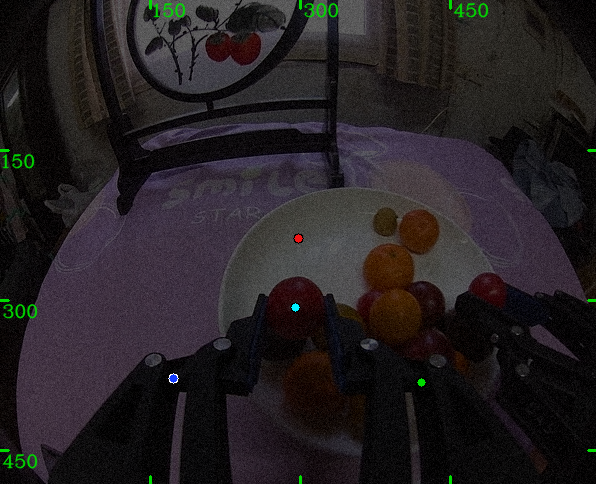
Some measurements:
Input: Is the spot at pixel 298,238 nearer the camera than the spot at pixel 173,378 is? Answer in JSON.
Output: {"answer": false}
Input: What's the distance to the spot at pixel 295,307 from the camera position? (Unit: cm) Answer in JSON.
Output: {"answer_cm": 10.4}
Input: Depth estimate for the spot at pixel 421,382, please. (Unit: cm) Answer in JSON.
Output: {"answer_cm": 6.2}
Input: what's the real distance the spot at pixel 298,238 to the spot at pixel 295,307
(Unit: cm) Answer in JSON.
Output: {"answer_cm": 13.1}
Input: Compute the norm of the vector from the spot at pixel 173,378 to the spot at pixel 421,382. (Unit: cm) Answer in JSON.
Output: {"answer_cm": 8.9}
